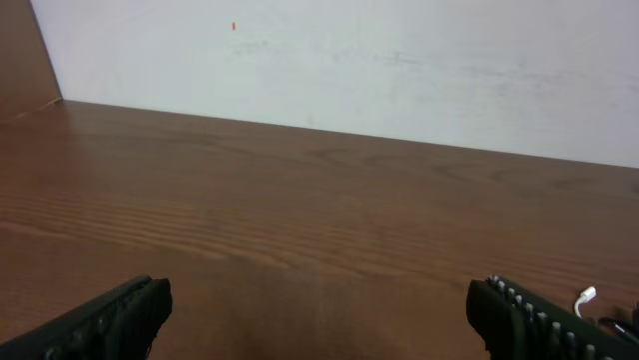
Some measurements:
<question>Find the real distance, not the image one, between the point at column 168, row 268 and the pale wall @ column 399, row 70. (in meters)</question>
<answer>Around 0.459 meters</answer>
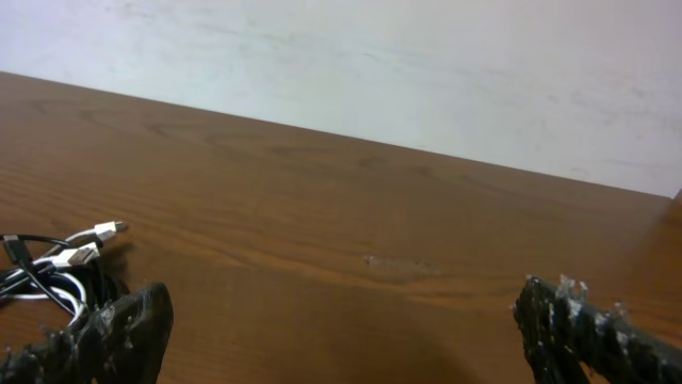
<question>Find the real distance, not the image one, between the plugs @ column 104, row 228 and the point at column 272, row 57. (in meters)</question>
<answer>Around 0.363 meters</answer>
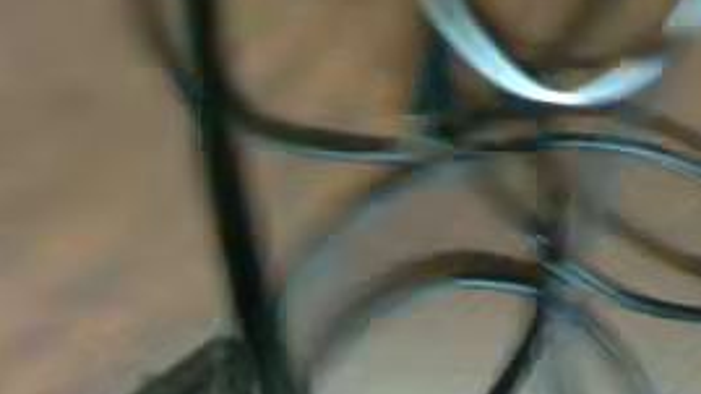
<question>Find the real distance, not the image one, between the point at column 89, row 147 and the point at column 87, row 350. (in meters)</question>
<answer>Around 0.055 meters</answer>
